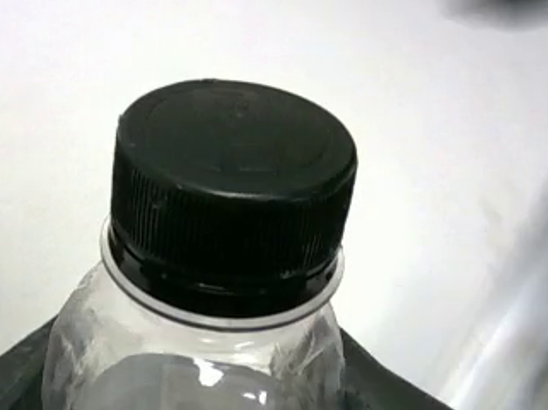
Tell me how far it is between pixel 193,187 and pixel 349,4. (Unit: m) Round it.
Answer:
About 0.54 m
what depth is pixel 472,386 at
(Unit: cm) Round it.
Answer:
About 47 cm
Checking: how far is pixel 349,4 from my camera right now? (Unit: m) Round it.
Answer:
About 0.59 m
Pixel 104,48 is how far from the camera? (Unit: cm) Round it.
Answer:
About 55 cm
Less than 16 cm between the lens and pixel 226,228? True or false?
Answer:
True
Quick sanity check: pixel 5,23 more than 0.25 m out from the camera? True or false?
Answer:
True
